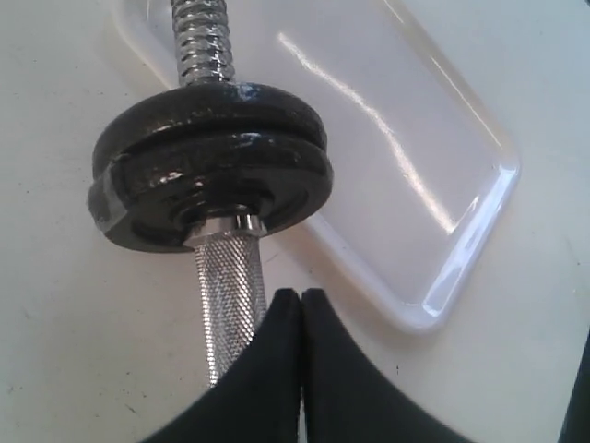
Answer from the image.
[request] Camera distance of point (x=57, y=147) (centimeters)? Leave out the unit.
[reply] 19.5
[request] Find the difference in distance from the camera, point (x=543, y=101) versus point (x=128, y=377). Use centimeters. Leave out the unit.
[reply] 20.8
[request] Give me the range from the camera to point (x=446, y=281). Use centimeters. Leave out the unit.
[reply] 28.1
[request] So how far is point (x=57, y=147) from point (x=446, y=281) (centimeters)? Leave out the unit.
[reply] 22.5
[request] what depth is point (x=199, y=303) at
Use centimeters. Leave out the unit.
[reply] 20.4
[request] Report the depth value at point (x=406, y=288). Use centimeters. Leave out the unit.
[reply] 26.5
